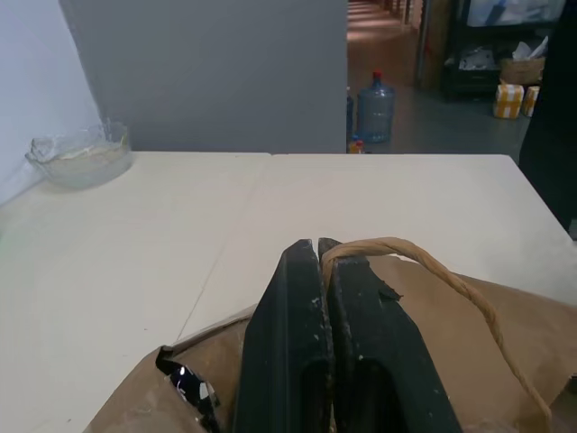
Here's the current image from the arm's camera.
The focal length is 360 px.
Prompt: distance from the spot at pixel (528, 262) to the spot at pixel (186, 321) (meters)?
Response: Close to 0.351 m.

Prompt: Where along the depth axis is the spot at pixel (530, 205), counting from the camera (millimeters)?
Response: Looks like 450 mm.

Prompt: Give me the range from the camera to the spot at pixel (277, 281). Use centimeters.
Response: Its depth is about 7.3 cm.

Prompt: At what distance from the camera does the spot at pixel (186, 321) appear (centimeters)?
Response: Approximately 33.6 cm.

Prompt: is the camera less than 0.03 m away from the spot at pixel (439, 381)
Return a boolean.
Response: false

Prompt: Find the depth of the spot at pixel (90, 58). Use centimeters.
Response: It's about 73.1 cm away.

